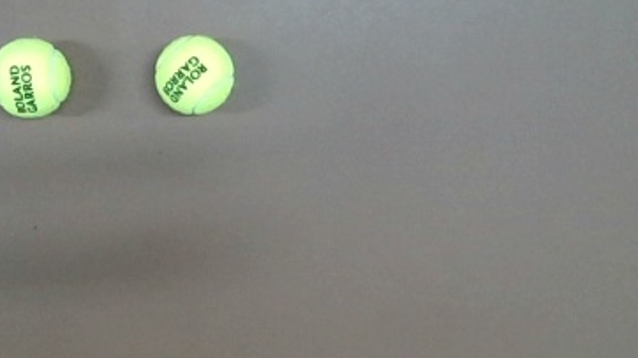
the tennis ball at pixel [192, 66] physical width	7 centimetres.
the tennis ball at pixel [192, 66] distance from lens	56 centimetres.
